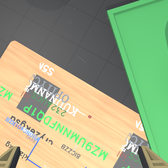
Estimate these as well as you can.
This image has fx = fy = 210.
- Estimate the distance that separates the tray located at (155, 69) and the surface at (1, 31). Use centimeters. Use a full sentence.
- In the real scene, the tray located at (155, 69) and the surface at (1, 31) are separated by 26.4 centimetres, point to point.
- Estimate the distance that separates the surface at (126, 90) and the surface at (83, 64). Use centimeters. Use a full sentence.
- In the real scene, the surface at (126, 90) and the surface at (83, 64) are separated by 8.1 centimetres, point to point.
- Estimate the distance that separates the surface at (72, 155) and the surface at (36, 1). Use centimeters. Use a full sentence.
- In the real scene, the surface at (72, 155) and the surface at (36, 1) are separated by 26.2 centimetres, point to point.
